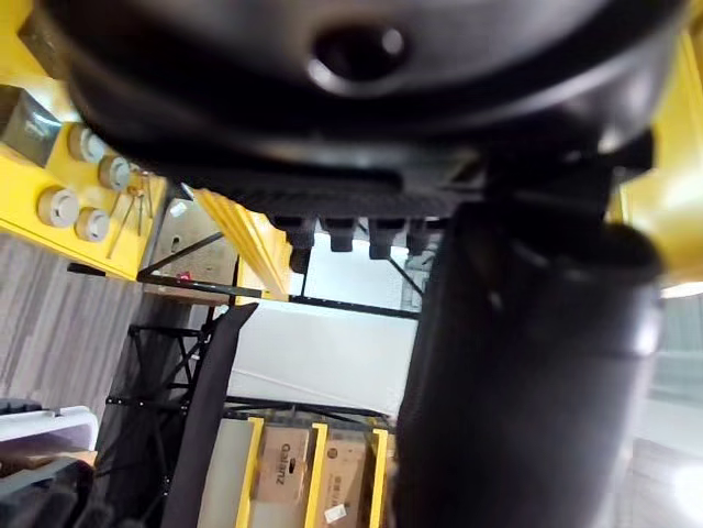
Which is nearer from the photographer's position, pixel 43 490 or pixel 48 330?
pixel 43 490

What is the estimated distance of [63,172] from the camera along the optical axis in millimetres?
759

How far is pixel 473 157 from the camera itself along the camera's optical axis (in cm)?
5.3

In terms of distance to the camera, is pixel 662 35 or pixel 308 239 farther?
pixel 308 239

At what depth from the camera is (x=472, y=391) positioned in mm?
52

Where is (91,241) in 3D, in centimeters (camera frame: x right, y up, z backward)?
(-73.9, 10.5, -87.8)

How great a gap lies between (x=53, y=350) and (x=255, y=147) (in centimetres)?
149.5

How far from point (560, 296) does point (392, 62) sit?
0.129 feet

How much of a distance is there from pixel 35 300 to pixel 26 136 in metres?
0.628

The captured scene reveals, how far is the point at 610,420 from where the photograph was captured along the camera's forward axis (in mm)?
46

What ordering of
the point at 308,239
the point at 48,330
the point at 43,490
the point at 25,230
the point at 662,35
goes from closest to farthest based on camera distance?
1. the point at 662,35
2. the point at 308,239
3. the point at 43,490
4. the point at 25,230
5. the point at 48,330

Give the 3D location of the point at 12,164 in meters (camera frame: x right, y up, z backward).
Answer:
(-0.705, 0.230, -0.634)

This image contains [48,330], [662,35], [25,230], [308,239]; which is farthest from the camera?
[48,330]

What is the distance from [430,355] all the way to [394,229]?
0.053 m

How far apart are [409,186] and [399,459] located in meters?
0.055

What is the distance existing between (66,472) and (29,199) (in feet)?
2.010

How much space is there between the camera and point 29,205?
68.8 centimetres

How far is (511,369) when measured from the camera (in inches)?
1.94

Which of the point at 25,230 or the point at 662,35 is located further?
the point at 25,230

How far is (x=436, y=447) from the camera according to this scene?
0.056m

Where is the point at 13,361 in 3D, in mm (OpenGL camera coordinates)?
(-1025, -235, -929)

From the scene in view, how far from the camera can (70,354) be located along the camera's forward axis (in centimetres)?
118.6

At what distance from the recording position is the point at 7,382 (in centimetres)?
91.2
